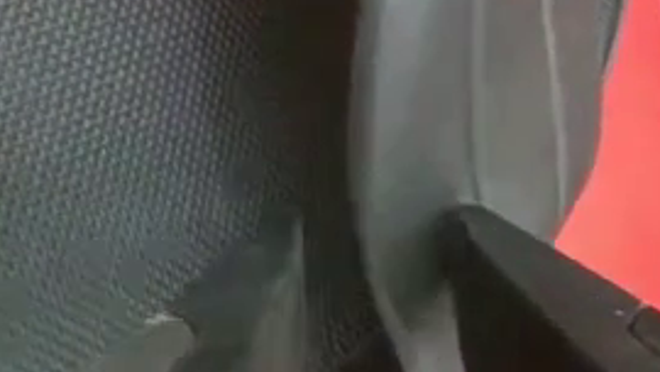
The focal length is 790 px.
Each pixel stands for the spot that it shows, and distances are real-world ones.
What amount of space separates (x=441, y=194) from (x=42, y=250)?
6.4cm

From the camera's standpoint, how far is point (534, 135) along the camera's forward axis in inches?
4.65

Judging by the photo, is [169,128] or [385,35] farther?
[169,128]

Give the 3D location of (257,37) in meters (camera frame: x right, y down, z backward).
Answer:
(-0.013, -0.026, -0.135)

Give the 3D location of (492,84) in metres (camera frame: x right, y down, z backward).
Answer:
(0.022, -0.014, -0.107)

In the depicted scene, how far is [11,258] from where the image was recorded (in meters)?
0.123

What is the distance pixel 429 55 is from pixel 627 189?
20.5cm

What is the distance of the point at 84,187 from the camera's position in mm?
127

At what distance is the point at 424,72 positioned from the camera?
0.314 ft

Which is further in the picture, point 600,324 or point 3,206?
point 3,206

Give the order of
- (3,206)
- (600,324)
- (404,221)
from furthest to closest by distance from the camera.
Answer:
1. (3,206)
2. (404,221)
3. (600,324)

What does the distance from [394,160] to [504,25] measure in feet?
0.086

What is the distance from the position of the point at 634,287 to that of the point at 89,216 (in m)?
0.213

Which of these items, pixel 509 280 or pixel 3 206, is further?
pixel 3 206

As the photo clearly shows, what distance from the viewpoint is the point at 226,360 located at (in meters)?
0.065

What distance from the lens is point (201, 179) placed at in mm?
137

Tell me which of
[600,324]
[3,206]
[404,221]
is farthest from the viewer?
[3,206]

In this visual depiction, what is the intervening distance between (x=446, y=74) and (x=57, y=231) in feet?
0.220

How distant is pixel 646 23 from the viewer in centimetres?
27.6

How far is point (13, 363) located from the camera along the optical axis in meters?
0.126

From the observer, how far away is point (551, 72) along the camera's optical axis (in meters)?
0.119

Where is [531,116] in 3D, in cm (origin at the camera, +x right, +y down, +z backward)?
(2.9, -1.0, -11.7)

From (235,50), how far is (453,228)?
0.053 metres
